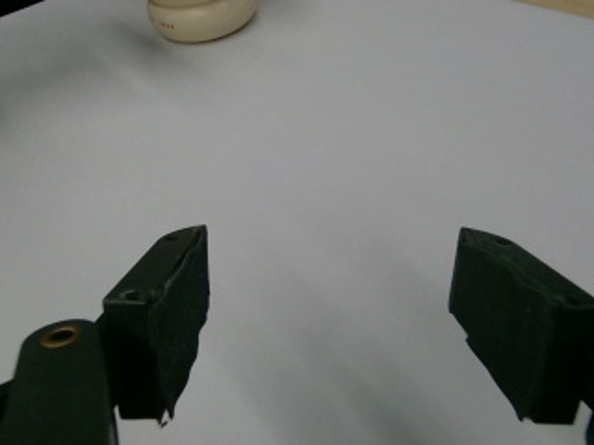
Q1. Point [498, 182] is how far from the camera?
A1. Around 22.2 centimeters.

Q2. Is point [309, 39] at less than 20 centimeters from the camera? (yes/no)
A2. no

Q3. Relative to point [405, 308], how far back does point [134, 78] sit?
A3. by 16.2 centimeters

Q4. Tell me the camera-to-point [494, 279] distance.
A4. It's 8.4 centimeters away.

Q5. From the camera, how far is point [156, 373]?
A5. 6.8 centimeters, roughly.

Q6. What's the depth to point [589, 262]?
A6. About 18.5 centimeters.

